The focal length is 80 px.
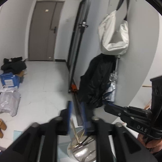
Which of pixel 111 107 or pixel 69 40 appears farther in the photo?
pixel 69 40

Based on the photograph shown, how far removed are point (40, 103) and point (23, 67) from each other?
711 millimetres

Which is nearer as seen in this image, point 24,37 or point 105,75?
point 105,75

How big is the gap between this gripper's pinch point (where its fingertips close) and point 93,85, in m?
0.358

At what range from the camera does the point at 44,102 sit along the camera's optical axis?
0.893m

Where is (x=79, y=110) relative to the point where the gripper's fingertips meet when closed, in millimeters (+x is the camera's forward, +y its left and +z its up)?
(791, 5, -323)

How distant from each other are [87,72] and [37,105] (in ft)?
2.391

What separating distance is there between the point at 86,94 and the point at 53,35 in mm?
2075

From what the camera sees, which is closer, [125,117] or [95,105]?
[125,117]

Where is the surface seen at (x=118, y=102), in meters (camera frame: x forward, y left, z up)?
(0.450, -0.252, -0.138)

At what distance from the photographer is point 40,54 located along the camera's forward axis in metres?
2.005

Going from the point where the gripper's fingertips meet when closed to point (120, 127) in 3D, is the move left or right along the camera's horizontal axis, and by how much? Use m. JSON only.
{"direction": "right", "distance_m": 0.053}

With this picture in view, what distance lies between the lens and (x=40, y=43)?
71.62 inches

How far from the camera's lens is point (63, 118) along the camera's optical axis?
79 millimetres

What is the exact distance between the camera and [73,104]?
0.986 metres

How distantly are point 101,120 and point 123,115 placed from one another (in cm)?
6.3

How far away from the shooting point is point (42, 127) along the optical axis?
6.3 centimetres

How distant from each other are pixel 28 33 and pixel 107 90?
239.0cm

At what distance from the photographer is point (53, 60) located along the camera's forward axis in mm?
2243

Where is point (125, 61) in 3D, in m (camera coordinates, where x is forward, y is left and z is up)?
(0.403, -0.270, 0.121)

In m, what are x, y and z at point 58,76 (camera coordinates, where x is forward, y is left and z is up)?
(1.528, 0.456, 0.093)

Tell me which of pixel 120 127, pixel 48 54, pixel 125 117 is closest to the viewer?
pixel 120 127

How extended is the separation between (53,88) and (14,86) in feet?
2.234

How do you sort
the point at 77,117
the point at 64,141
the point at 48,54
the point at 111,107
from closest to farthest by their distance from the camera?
the point at 111,107 < the point at 64,141 < the point at 77,117 < the point at 48,54

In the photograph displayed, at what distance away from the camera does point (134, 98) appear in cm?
35.5

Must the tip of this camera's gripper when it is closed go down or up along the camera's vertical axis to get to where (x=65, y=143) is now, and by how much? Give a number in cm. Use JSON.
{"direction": "down", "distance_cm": 22.5}

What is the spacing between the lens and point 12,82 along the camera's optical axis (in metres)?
0.808
